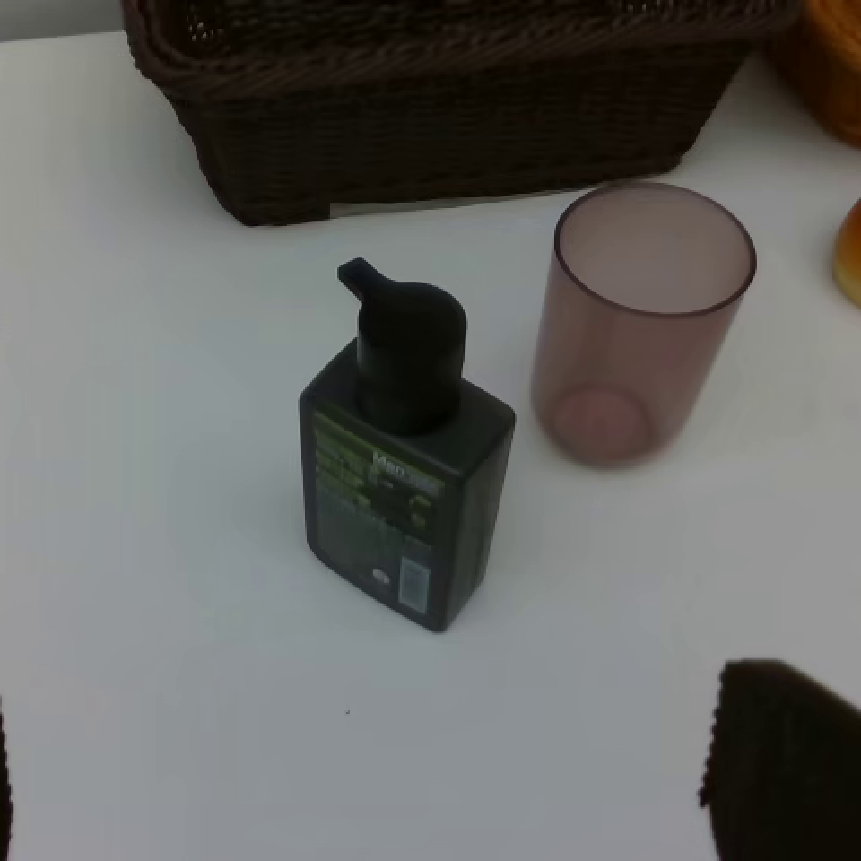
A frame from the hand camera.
What's the along-axis gap between the gripper tips and the cup? Round it.
roughly 10 inches
does the green bottle fall within 3 inches of gripper tips
True or false?
false
sideways offset the cup vs gripper
Round it.
right by 4 inches
